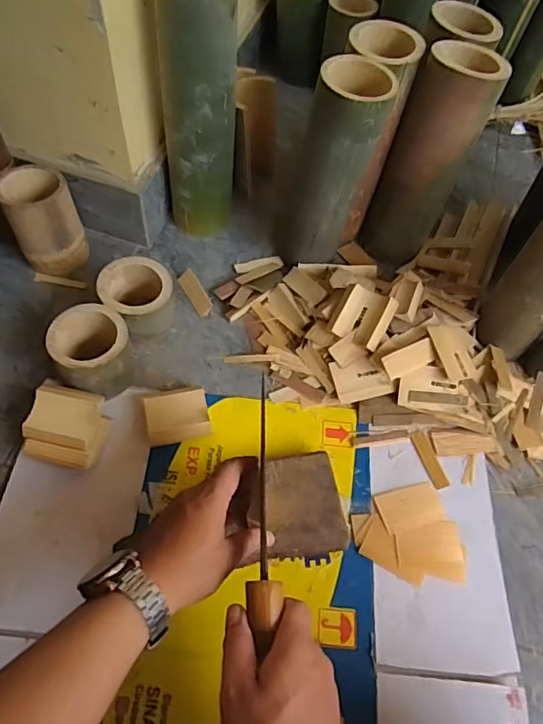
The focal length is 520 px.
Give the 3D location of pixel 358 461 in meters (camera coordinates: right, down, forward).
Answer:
(0.103, 0.118, 0.618)

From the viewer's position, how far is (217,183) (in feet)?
2.414

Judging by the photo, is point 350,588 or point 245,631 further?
point 350,588

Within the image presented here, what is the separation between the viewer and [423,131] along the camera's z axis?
0.630 m

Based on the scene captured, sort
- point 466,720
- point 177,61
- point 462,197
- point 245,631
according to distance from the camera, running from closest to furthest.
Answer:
point 245,631 → point 466,720 → point 177,61 → point 462,197

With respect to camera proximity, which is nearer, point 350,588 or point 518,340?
point 350,588

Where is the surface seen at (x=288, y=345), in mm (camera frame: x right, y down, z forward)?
(23, -22, 690)

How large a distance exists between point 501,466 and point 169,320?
452 mm

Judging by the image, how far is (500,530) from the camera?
1.925 feet

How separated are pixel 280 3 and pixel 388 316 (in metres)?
0.689

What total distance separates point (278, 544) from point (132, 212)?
0.484 metres

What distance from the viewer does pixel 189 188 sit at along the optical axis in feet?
2.378

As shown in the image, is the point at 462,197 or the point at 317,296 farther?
the point at 462,197

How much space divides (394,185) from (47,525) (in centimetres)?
59.5

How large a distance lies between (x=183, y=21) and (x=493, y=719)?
29.72 inches

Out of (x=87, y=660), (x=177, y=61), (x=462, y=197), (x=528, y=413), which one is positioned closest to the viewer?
(x=87, y=660)

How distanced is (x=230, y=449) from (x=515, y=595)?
0.344 meters

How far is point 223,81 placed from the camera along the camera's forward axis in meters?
0.614

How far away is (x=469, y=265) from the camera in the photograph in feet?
2.499

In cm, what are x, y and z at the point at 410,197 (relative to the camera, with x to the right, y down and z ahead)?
(18.4, -21.8, 69.0)

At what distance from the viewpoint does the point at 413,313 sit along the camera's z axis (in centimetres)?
67.9

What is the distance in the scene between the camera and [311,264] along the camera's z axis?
29.71 inches

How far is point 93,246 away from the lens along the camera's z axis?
2.570ft
